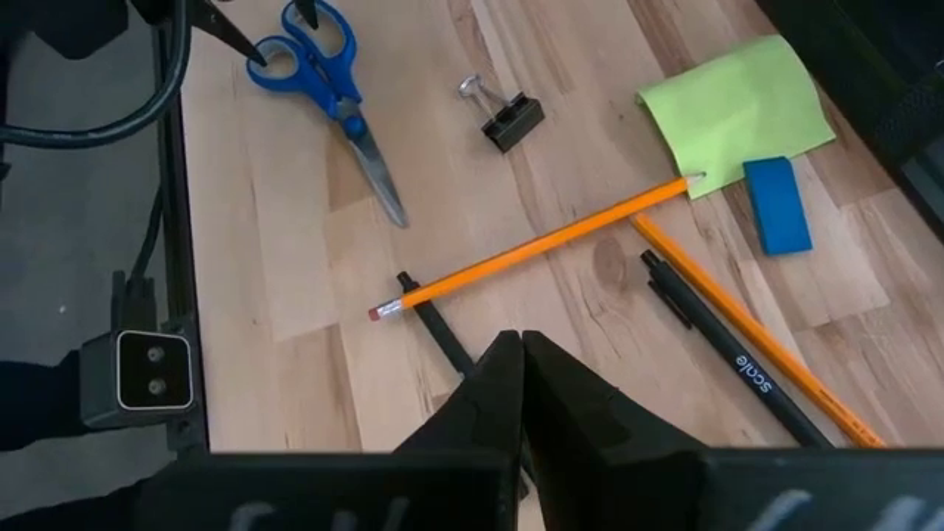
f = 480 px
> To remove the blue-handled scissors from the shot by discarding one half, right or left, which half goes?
Left
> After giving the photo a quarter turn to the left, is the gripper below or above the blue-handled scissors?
Above
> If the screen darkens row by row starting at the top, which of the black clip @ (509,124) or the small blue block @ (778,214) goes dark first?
The black clip
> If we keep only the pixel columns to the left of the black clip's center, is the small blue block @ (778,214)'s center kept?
No
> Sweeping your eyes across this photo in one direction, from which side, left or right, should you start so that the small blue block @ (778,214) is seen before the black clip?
Right
